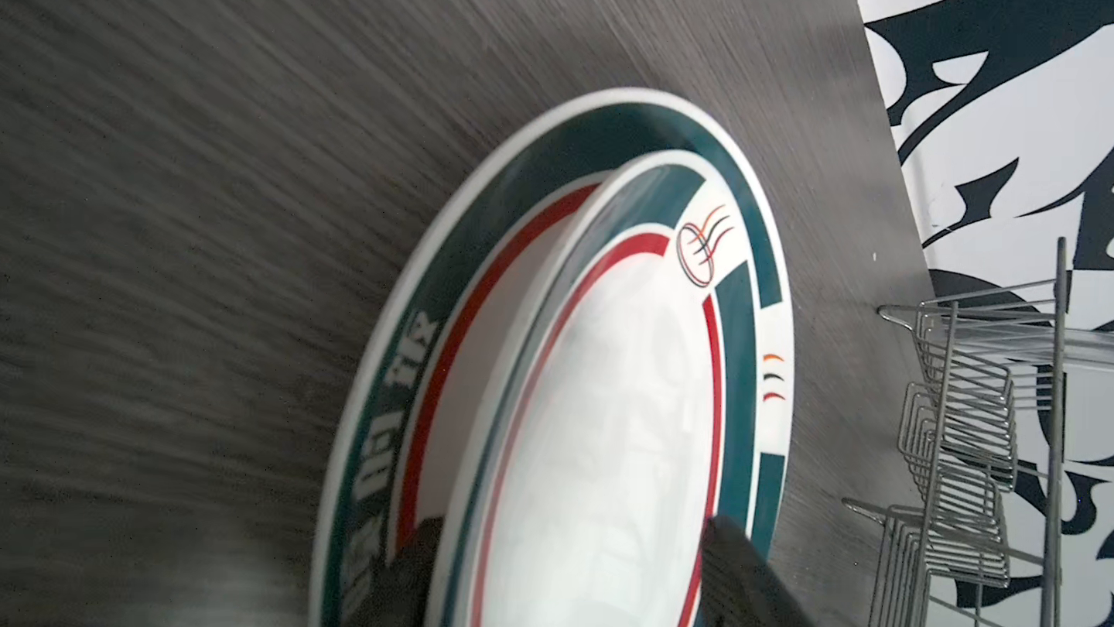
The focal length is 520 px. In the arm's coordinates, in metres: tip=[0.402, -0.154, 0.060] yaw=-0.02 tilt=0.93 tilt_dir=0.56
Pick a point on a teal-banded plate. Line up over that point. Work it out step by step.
Teal-banded plate: pixel (665, 450)
Where the gripper would land: (427, 481)
Error right in the image ≈ 0.078 m
Error up in the image ≈ -0.010 m, ignoring height (the point only appears above the landing spot because of the viewpoint)
Image right, in the arm's axes = (cos(yaw), sin(yaw)) = (cos(-0.02), sin(-0.02)) = (1.000, -0.020)
Image up, in the arm's axes = (-sin(yaw), cos(yaw)) = (0.020, 1.000)
Move = error right × image right + error up × image up = 0.078 × (1.000, -0.020) + (-0.010) × (0.020, 1.000) = (0.078, -0.012) m
New position = tip + move = (0.402, -0.154) + (0.078, -0.012) = (0.480, -0.166) m
Length of the move = √(0.078² + (-0.012)²) = 0.079 m
Lined up before the move (within 0.02 m)? 0.079 ≥ 0.02, so no
